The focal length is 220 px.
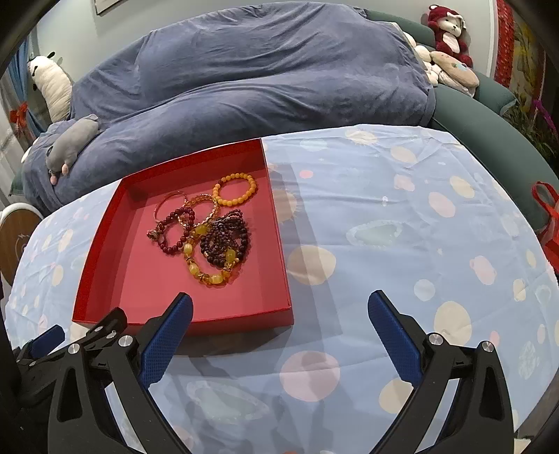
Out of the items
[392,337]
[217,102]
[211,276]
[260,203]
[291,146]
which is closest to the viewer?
[392,337]

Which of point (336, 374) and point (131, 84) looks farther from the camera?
point (131, 84)

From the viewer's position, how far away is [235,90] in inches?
28.59

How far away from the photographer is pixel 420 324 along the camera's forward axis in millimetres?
159

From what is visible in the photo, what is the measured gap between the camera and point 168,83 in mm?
834

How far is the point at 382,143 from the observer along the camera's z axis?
1.106 ft

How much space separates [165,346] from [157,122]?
3.048ft

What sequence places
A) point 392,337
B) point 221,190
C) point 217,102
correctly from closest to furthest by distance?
point 392,337
point 221,190
point 217,102

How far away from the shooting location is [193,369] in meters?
0.16

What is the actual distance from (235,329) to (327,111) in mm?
800

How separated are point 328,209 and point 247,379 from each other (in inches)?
7.97

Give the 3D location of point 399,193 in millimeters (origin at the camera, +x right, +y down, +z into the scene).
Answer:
(161, -57, 260)

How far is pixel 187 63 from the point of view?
791 millimetres

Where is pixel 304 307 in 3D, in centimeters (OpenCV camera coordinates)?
(2.1, 6.6, 18.7)

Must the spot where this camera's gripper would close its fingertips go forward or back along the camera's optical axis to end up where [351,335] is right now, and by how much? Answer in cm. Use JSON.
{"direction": "forward", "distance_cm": 3.7}

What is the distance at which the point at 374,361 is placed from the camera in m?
0.15

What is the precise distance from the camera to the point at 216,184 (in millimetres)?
296

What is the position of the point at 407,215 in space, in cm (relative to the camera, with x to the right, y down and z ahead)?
(15.8, -2.4, 23.5)

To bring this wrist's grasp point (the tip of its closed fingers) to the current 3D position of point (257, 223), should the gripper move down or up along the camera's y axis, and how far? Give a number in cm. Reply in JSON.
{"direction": "up", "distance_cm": 5.0}

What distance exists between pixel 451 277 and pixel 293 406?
204 mm

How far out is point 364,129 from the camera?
0.37 m

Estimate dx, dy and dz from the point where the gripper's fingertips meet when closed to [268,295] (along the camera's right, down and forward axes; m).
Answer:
(-0.013, 0.020, 0.068)

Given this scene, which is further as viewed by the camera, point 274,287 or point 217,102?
point 217,102

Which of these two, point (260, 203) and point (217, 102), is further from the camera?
point (217, 102)

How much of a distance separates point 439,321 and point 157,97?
54.50 inches

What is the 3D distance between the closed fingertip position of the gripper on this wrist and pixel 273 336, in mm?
69

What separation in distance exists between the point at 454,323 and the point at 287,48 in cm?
123.5
